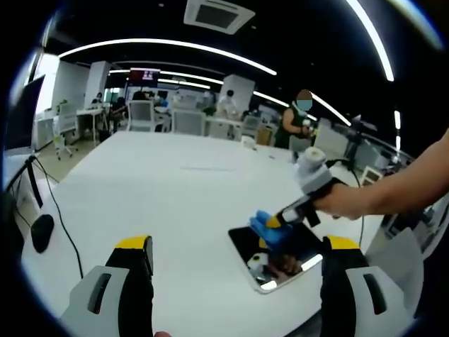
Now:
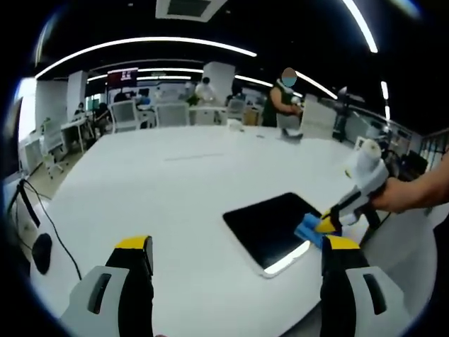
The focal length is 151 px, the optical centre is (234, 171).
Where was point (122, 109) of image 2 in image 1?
[140, 108]
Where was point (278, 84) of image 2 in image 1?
[293, 105]
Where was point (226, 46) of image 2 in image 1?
[248, 61]
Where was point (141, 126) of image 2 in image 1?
[156, 129]
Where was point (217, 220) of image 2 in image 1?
[221, 234]
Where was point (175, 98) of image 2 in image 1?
[193, 105]
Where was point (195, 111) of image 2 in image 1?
[210, 122]
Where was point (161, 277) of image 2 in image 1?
[161, 277]
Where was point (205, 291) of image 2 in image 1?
[202, 299]
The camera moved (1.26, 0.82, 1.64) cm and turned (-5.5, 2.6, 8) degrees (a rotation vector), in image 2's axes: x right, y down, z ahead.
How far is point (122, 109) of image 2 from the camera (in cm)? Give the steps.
Same point in image 1: (140, 108)
Lens distortion: too large to triangulate
Estimated depth ≈ 148.7 cm
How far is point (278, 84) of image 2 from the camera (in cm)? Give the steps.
Same point in image 1: (293, 105)
Lens distortion: too large to triangulate
Estimated depth ≈ 150.9 cm
